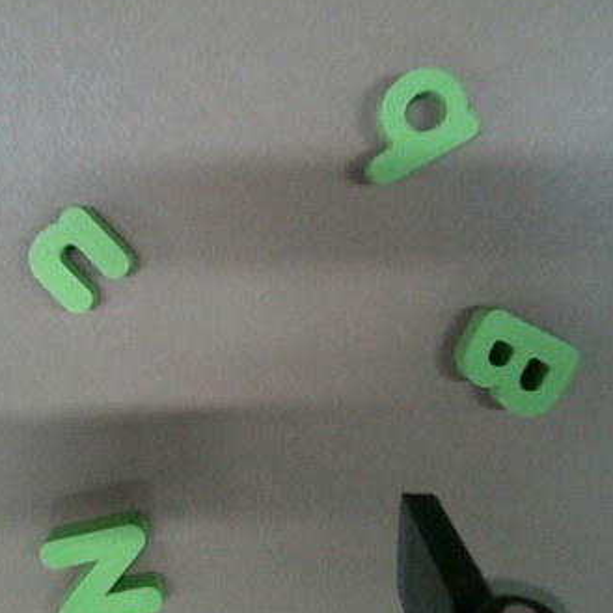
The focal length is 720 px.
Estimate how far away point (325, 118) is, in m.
0.207
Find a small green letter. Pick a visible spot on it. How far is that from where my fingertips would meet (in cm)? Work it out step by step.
Where the fingertips would meet: at (187, 527), depth ≈ 16.4 cm
Small green letter: at (507, 356), depth ≈ 21.0 cm
Ahead = object depth - fingertip depth = 21.0 - 16.4 = 4.6 cm
Right of the fingertips ≈ 9.0 cm
Down from the fingertips ≈ -3.2 cm
Straight-line distance = sqrt(ahead^2 + right^2 + down^2) = sqrt(4.6^2 + 9.0^2 + (-3.2)^2) = 10.6 cm
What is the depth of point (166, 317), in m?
0.213
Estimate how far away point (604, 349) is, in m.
0.217
